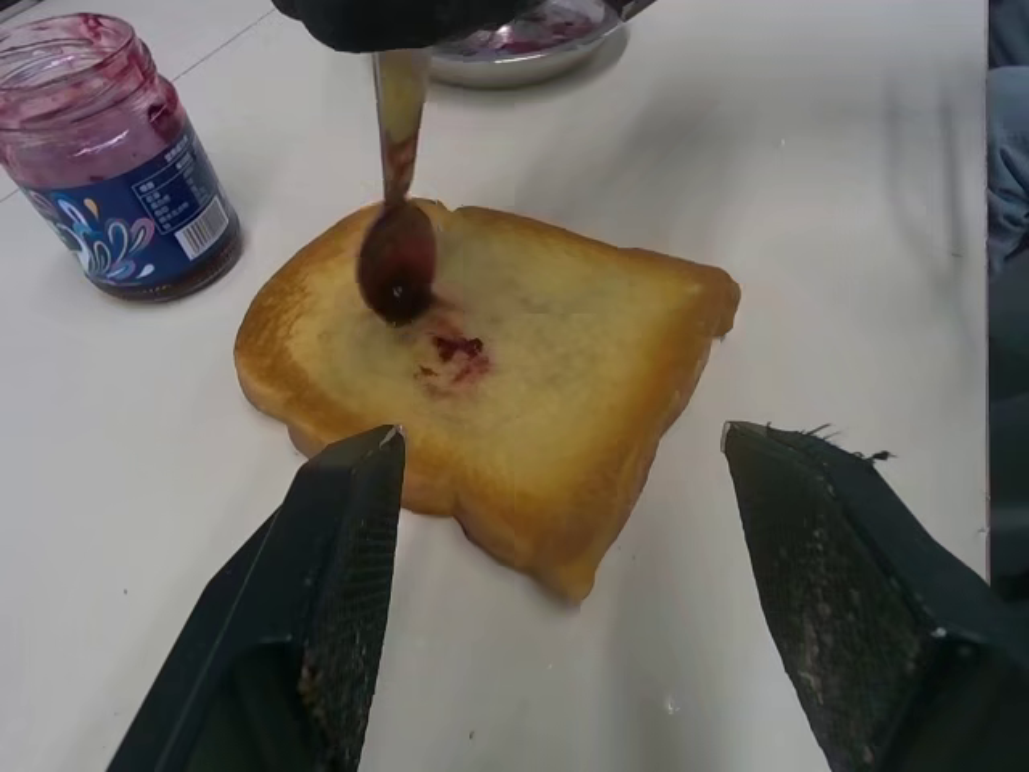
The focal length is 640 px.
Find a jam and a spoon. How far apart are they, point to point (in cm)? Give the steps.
Jam: pixel (102, 148), depth: about 18.7 cm
Spoon: pixel (397, 250), depth: about 17.5 cm
Difference in the image plane: about 9.7 cm
Depth difference = 18.7 - 17.5 = 1.2 cm
Straight-line distance = sqrt(difference in the image plane^2 + depth difference^2) = sqrt(9.7^2 + 1.2^2) = 9.8 cm
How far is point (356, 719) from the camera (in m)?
0.074
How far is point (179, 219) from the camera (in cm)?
21.4
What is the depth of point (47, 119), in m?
0.178
